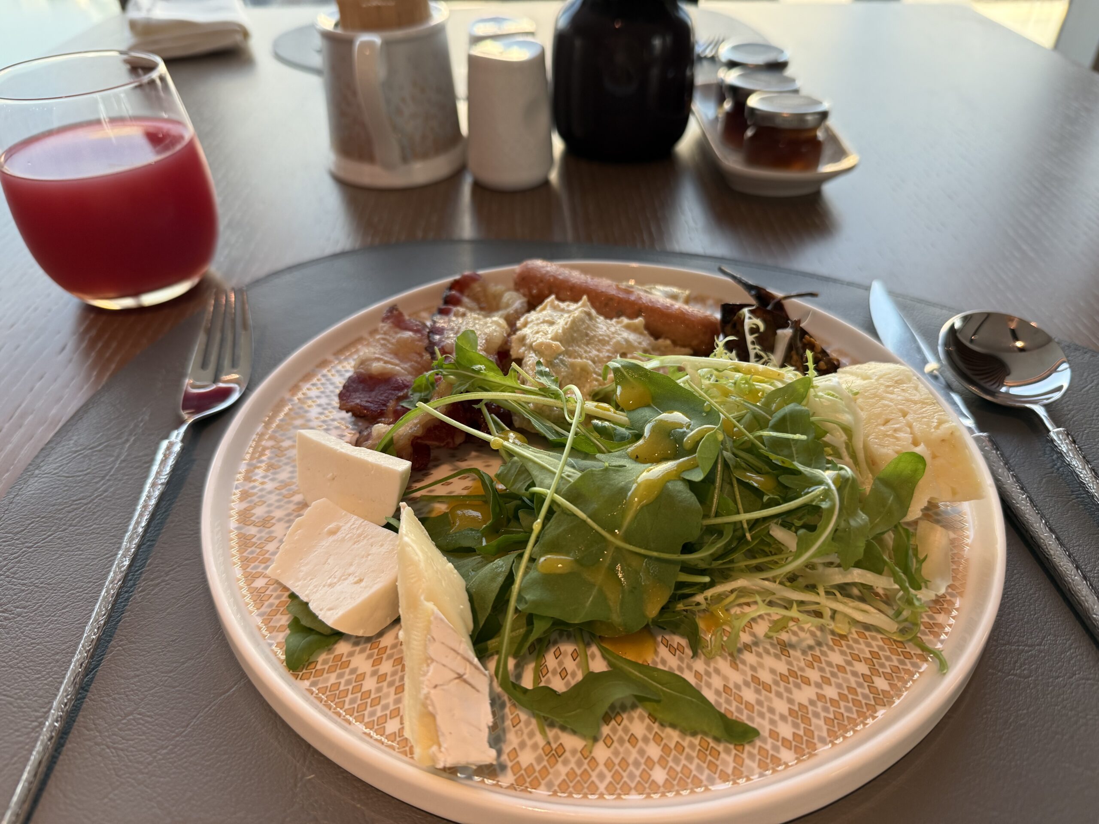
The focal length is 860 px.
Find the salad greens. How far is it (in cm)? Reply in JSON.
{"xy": [666, 520], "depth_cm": 25.2}
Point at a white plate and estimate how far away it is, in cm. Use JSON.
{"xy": [762, 175], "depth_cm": 50.2}
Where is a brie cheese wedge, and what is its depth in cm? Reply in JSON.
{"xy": [438, 657], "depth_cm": 22.4}
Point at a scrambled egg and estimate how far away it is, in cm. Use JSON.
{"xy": [581, 343], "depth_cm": 34.6}
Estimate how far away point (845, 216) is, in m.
0.501
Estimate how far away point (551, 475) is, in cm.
26.9
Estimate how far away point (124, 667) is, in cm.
25.4
